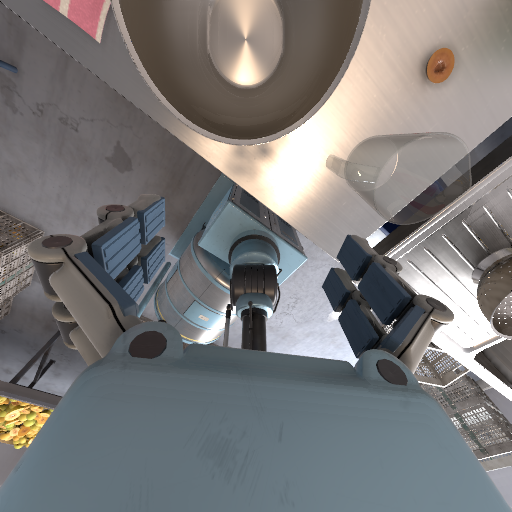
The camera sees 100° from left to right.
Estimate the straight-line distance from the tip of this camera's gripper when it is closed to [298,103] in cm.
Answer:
26.8

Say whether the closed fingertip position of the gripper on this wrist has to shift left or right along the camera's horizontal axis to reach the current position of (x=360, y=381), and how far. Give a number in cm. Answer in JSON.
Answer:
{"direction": "right", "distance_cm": 2.7}

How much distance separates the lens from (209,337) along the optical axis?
104.6cm

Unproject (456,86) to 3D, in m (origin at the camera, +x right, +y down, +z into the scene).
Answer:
(0.326, -0.275, 0.343)

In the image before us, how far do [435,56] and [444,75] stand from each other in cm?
3.2

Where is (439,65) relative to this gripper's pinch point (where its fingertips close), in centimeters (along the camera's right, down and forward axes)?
(27.9, -28.2, 17.1)

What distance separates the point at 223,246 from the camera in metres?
0.839

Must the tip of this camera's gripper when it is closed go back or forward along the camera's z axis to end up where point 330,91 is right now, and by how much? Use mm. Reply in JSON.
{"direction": "forward", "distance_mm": 101}

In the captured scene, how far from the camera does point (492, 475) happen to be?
6.871 feet

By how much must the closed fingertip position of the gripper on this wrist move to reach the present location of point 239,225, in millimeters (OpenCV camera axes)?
(-60, -108, 644)

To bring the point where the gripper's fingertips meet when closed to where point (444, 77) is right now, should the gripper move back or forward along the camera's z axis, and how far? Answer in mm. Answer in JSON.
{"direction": "forward", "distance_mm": 176}

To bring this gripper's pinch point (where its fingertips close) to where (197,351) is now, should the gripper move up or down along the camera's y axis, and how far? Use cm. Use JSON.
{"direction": "down", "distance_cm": 3.0}

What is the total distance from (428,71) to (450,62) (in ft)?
0.099

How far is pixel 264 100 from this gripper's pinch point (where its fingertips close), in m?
0.303

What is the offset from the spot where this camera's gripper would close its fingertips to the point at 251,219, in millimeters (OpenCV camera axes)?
(-15, -129, 632)

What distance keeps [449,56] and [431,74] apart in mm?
27

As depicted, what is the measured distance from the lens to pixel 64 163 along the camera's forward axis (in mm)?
1241

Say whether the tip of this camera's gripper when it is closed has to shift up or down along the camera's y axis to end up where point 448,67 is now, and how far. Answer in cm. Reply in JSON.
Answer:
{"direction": "up", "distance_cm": 27.8}

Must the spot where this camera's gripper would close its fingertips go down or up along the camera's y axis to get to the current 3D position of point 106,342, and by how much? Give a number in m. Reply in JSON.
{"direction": "down", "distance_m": 0.028}

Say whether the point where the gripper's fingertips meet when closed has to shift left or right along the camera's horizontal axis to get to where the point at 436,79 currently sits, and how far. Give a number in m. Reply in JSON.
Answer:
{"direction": "right", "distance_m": 0.280}
